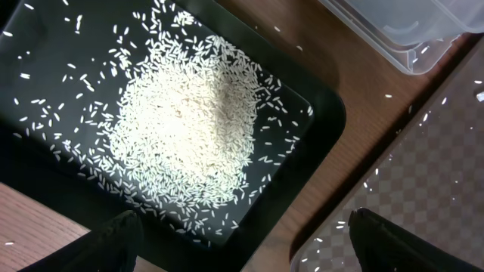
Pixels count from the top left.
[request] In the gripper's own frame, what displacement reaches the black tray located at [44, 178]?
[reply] Left 0.159 m, down 0.043 m and forward 0.088 m
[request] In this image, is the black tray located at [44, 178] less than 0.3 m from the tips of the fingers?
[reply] Yep
